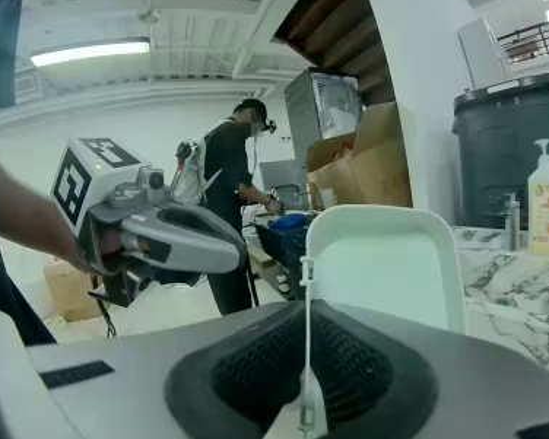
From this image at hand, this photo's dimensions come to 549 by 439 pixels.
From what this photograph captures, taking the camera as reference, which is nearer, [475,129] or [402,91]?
[475,129]

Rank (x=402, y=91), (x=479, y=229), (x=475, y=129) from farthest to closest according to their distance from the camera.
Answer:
(x=402, y=91), (x=475, y=129), (x=479, y=229)

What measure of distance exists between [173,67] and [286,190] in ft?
7.831

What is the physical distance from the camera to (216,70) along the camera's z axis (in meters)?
2.807

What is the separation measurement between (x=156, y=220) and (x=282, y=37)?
2701mm

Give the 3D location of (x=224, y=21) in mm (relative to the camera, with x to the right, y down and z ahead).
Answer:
(-617, -2053, 1809)

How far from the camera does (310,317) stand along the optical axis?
0.345 ft

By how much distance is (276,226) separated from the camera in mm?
1032

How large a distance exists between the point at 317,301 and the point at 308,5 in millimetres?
2484

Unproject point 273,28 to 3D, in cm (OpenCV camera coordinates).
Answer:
(-7.6, -188.3, 174.1)

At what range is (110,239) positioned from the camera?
188 millimetres

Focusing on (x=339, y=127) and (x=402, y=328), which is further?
(x=339, y=127)

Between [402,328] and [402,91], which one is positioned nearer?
[402,328]

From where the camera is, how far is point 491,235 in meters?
0.498

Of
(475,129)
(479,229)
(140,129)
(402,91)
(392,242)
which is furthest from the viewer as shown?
(140,129)

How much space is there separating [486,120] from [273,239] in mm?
1086

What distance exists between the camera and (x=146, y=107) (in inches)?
114.30

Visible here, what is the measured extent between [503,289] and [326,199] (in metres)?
0.869

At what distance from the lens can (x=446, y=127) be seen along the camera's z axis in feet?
3.208

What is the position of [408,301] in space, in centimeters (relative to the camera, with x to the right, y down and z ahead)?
(7.8, 5.1, 11.5)

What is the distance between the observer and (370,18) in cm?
142.9

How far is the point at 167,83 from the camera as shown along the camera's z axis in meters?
2.694

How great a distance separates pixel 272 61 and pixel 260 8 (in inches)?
42.77
